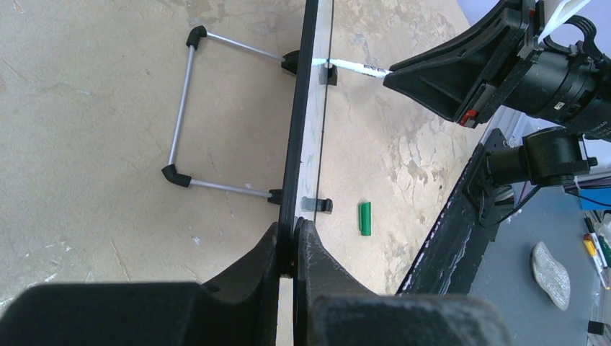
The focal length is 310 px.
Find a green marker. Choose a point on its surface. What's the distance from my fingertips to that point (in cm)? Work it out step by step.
Where the fingertips would meet: pixel (293, 228), depth ≈ 14.8 cm
Green marker: pixel (365, 205), depth ≈ 38.5 cm
Forward = object depth - fingertip depth = 38.5 - 14.8 = 23.7 cm
Right of the fingertips ≈ 7.7 cm
Down from the fingertips ≈ 1.2 cm
Total distance = sqrt(forward^2 + right^2 + down^2) = sqrt(23.7^2 + 7.7^2 + 1.2^2) = 24.9 cm
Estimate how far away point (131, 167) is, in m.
0.255
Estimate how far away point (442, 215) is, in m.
0.478
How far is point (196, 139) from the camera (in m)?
0.289
